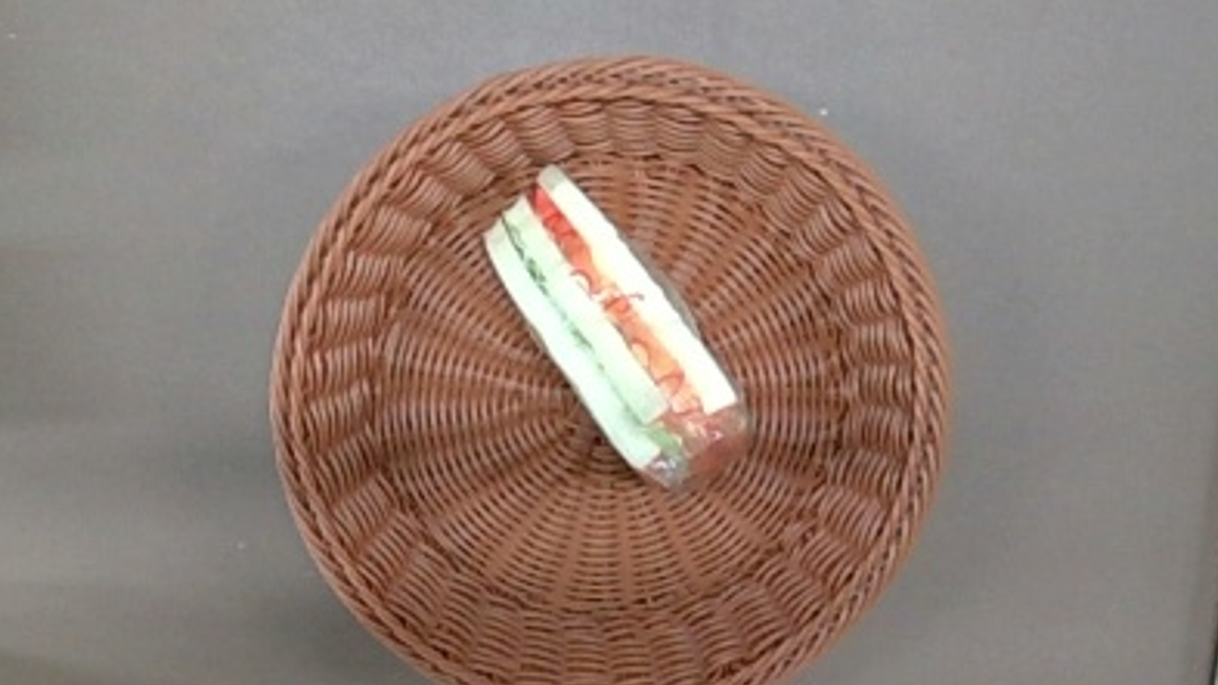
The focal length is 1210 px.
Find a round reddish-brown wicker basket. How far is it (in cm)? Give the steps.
Location: (388, 522)
Endpoints: (271, 392), (946, 392)
Span in pixels = 946 - 271 = 675 px
Physical span ≈ 29.0 cm
Depth = focal length · physical span / span in pixels = 1210 · 29.0 / 675 = 52.0 cm
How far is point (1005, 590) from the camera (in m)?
0.596
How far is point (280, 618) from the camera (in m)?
0.604
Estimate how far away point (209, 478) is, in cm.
58.7
